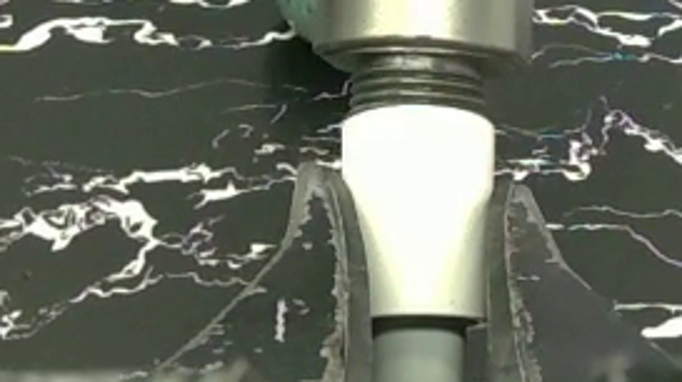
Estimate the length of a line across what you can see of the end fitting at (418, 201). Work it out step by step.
True size ≈ 2.7 cm
Opposite edges: (418, 106), (418, 315)
Apparent size = 315 - 106 = 209 px
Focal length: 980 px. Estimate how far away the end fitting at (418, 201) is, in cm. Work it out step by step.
Distance = focal length · true size / apparent size = 980 · 2.7 / 209 = 12.7 cm
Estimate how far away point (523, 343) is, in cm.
8.4
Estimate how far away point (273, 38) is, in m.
0.543
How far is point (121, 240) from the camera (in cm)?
41.1
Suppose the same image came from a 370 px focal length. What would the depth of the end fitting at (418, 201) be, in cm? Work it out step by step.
Distance = focal length · true size / apparent size = 370 · 2.7 / 209 = 4.8 cm
